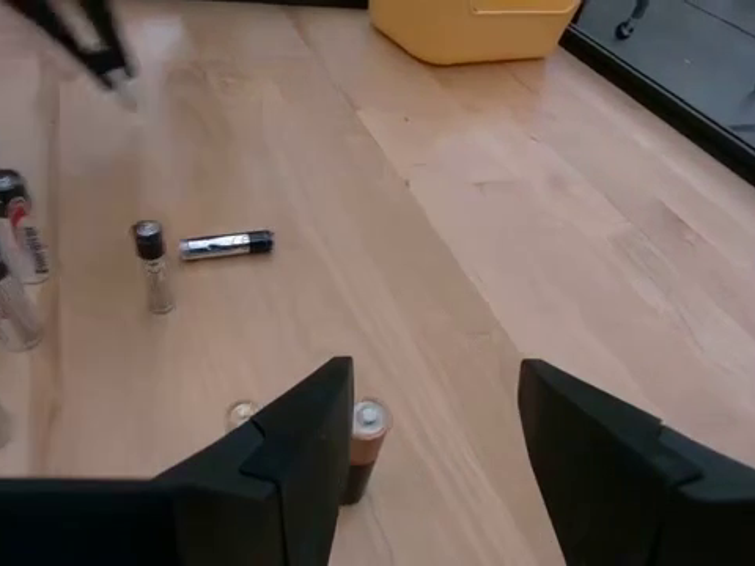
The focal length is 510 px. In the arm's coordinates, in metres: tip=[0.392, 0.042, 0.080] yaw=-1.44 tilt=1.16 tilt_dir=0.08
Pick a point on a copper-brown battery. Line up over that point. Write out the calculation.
Copper-brown battery: pixel (373, 417)
Spot straight below the gripper: (389, 532)
Offset right in the picture ≈ -0.011 m
Offset up in the picture ≈ 0.013 m
Picture right, in the arm's axes = (cos(yaw), sin(yaw)) = (cos(-1.44), sin(-1.44)) = (0.130, -0.991)
Picture up, in the arm's axes = (-sin(yaw), cos(yaw)) = (0.991, 0.130)
Move = offset right × picture right + offset up × picture up = -0.011 × (0.130, -0.991) + 0.013 × (0.991, 0.130) = (0.011, 0.013) m
Target = tip + move = (0.392, 0.042) + (0.011, 0.013) = (0.403, 0.055) m
Length of the move = √(0.011² + 0.013²) = 0.017 m
Already lined up (within 0.02 m)? 0.017 < 0.02, so yes
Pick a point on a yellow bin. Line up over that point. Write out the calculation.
Yellow bin: pixel (453, 32)
Spot straight below the gripper: (389, 532)
Offset right in the picture ≈ 0.046 m
Offset up in the picture ≈ 0.396 m
Picture right, in the arm's axes = (cos(yaw), sin(yaw)) = (cos(-1.44), sin(-1.44)) = (0.130, -0.991)
Picture up, in the arm's axes = (-sin(yaw), cos(yaw)) = (0.991, 0.130)
Move = offset right × picture right + offset up × picture up = 0.046 × (0.130, -0.991) + 0.396 × (0.991, 0.130) = (0.398, 0.006) m
Target = tip + move = (0.392, 0.042) + (0.398, 0.006) = (0.790, 0.048) m
Length of the move = √(0.398² + 0.006²) = 0.398 m
Already lined up (within 0.02 m)? 0.398 ≥ 0.02, so no
